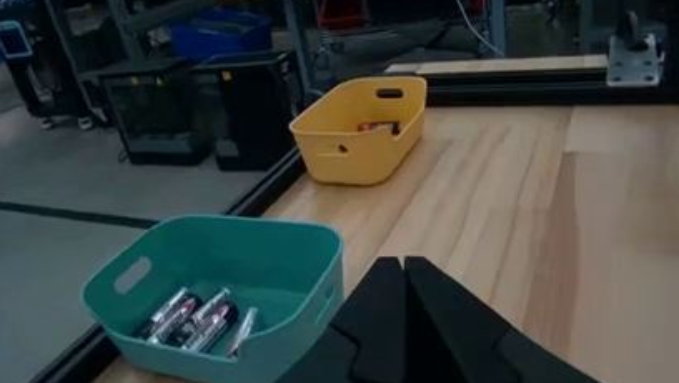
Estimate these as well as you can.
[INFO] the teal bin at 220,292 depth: 0.38 m
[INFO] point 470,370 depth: 0.06 m
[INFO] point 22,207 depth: 2.77 m
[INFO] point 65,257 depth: 2.23 m
